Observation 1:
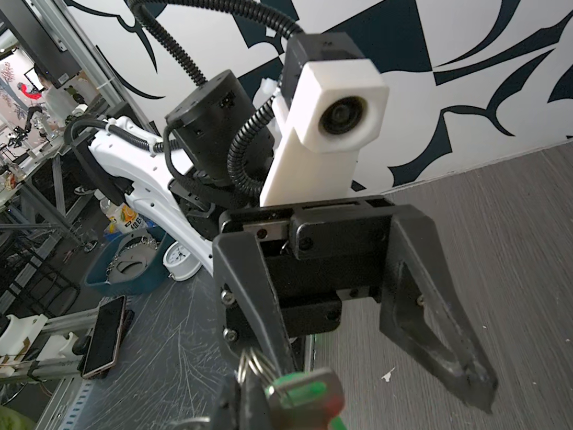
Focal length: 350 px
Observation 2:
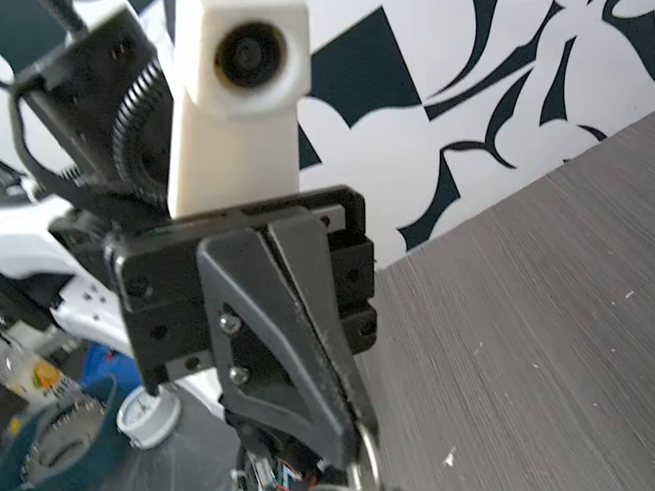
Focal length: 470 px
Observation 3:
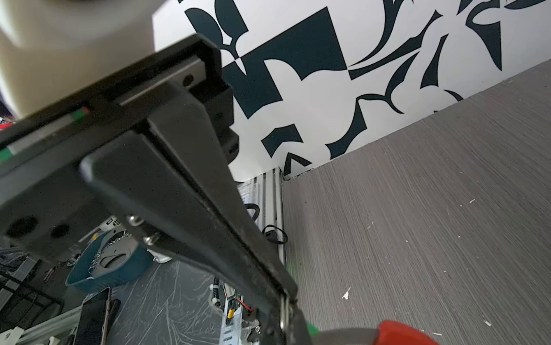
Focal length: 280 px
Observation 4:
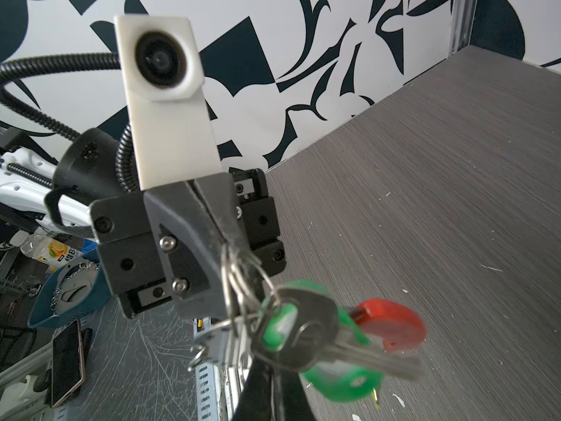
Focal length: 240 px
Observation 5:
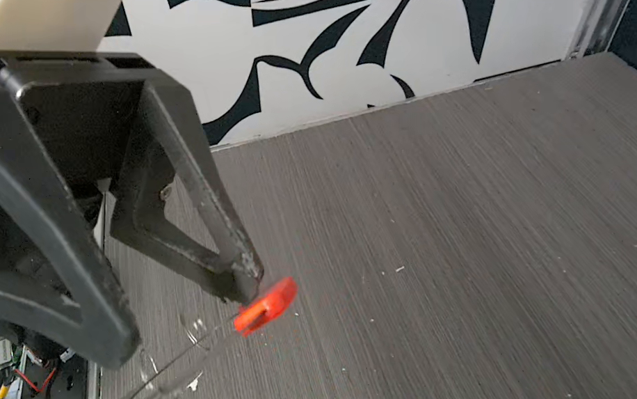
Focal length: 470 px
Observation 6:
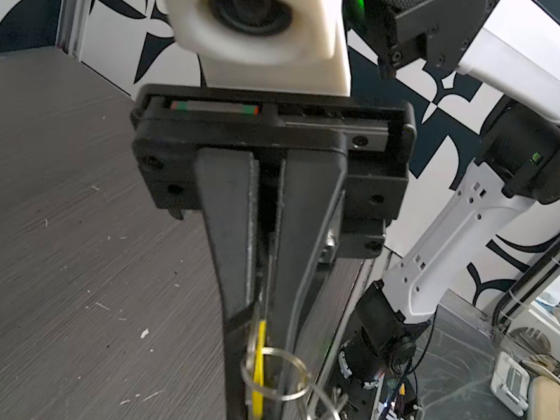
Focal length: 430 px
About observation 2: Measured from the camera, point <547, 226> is 0.595 m away.
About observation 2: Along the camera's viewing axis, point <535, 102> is 0.690 m out.
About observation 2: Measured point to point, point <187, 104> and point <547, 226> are 0.554 m apart.
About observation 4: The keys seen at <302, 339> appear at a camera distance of 0.059 m.
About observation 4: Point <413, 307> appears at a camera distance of 0.353 m.
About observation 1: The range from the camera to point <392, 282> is 0.202 m.
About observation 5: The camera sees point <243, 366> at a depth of 0.470 m.
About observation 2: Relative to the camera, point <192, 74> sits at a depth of 0.133 m.
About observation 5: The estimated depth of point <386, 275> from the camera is 0.545 m.
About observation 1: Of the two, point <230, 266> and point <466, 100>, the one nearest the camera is point <230, 266>.
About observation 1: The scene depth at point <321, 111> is 0.146 m.
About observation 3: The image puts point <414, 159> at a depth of 0.549 m.
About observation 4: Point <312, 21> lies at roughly 0.520 m from the camera.
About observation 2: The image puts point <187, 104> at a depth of 0.149 m.
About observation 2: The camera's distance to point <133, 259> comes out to 0.154 m.
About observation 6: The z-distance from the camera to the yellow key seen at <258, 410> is 0.117 m.
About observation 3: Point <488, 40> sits 0.596 m from the camera.
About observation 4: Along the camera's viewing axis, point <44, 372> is 0.557 m out.
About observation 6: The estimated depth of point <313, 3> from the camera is 0.081 m.
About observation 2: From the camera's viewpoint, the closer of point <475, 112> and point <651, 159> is point <651, 159>.
